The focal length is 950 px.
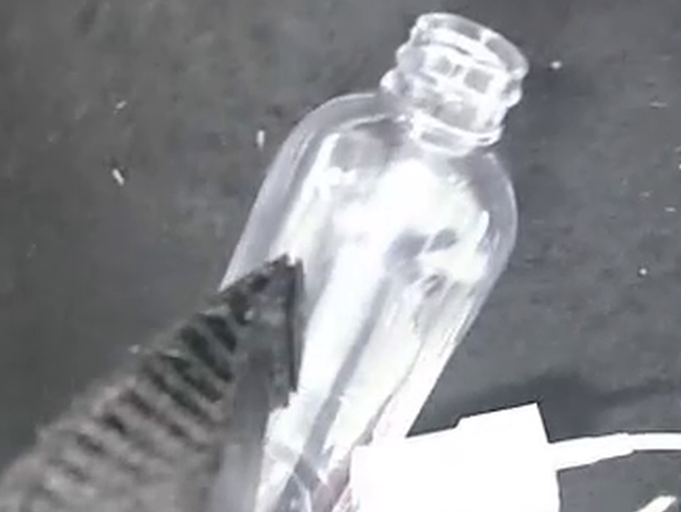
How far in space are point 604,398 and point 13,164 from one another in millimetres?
130

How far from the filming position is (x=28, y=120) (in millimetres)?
176

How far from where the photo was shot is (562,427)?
0.695 feet

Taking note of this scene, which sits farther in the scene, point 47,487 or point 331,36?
point 331,36

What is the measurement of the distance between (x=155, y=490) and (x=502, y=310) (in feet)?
0.373

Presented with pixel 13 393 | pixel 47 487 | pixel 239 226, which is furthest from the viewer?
pixel 13 393

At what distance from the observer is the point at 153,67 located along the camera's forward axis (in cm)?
16.8

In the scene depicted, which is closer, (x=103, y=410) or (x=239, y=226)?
(x=103, y=410)

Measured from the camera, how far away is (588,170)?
174mm

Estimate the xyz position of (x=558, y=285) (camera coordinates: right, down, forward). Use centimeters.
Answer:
(4.4, 0.6, 19.0)

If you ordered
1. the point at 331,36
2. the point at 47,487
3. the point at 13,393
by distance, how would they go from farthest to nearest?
the point at 13,393 → the point at 331,36 → the point at 47,487

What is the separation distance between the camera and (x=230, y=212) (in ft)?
0.604

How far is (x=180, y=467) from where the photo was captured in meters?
0.096

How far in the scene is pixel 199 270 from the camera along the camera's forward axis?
193 mm

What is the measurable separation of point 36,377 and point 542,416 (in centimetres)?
11.0

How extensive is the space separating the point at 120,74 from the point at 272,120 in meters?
0.028

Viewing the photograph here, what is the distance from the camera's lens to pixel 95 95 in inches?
6.77

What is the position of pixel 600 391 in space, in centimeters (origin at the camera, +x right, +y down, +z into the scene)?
(5.6, 2.9, 20.5)

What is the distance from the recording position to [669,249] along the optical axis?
183 mm

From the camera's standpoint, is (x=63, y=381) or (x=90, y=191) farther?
(x=63, y=381)

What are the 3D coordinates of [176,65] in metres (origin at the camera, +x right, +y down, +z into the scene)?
(-0.029, -0.034, 0.167)

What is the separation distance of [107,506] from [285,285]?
0.140 ft

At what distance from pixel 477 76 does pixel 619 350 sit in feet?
0.240
